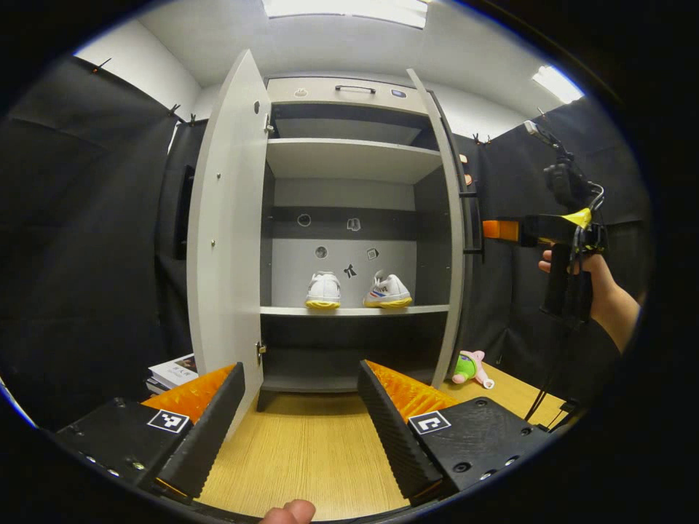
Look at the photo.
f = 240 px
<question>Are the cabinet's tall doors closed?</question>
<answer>No, they are open</answer>
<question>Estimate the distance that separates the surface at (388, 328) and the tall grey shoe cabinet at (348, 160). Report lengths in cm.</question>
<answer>60.4cm</answer>
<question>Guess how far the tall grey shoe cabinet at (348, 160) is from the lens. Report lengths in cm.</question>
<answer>59.2cm</answer>
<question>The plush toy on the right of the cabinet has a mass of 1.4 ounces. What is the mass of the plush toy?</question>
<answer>The plush toy has a mass of 1.4 ounces.</answer>
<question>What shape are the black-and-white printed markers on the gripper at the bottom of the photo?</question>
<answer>The printed markers are square.</answer>
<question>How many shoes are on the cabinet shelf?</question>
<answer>Two shoes</answer>
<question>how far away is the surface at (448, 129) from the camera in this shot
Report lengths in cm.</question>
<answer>49.1cm</answer>
